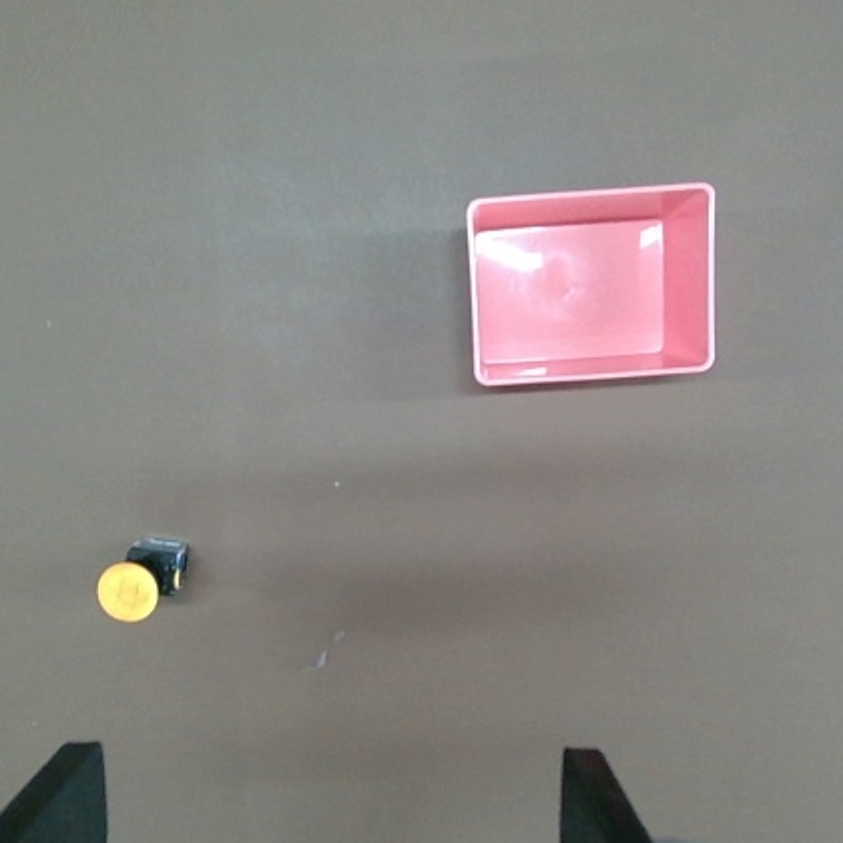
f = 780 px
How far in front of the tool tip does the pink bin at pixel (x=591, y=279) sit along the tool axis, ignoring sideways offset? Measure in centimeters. about 38.2 cm
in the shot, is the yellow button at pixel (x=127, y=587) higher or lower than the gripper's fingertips higher
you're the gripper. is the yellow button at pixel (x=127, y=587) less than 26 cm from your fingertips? nope
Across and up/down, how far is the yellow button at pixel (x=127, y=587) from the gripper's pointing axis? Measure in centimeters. left: 15.5 cm and down: 4.4 cm
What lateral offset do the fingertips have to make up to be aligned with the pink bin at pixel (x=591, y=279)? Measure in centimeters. right: 14.9 cm
